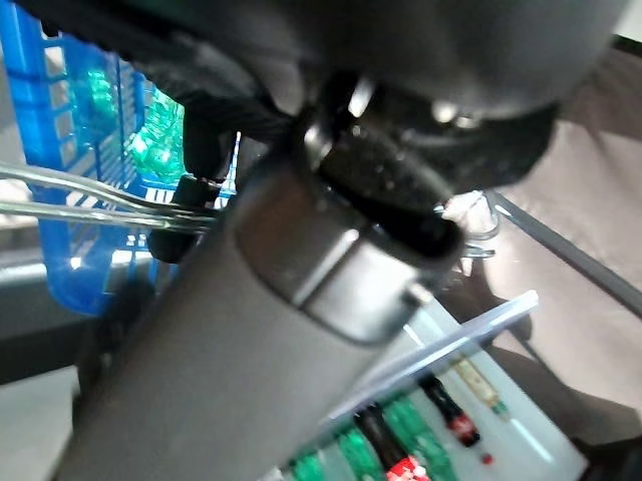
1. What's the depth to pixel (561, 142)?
about 90.4 cm
